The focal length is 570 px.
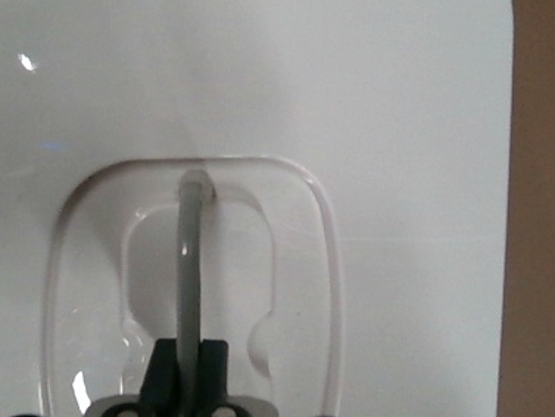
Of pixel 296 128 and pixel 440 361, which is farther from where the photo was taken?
pixel 440 361

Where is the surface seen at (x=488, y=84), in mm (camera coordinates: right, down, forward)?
(72, -43, 201)

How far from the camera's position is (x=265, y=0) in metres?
0.178

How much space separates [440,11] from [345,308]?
0.349 feet

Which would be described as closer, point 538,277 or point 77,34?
point 77,34

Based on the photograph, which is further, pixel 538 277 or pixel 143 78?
pixel 538 277

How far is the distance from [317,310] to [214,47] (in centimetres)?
9.6

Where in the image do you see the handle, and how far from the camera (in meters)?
[189, 251], 0.163 meters

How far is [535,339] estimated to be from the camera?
1.904 feet

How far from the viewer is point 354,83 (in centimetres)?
19.1

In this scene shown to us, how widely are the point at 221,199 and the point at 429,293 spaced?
8.2 centimetres

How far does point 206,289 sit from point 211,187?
0.034 m

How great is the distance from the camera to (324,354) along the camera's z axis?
205mm

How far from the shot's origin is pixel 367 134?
0.196 m

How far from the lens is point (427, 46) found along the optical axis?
0.637ft

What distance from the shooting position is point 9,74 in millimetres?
162

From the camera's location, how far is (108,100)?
17.4cm

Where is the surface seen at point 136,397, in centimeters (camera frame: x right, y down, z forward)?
(-3.3, 4.4, 13.3)
